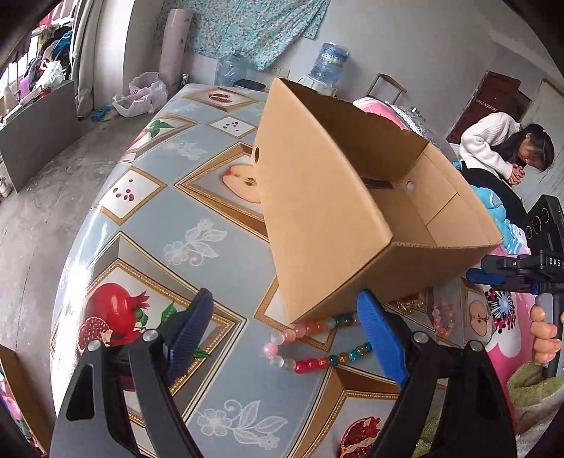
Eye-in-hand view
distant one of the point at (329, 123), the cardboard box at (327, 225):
The point at (329, 123)
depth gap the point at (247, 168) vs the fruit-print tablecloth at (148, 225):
8.9 centimeters
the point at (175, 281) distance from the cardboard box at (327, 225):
11.7 centimeters
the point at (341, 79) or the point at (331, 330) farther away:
The point at (341, 79)
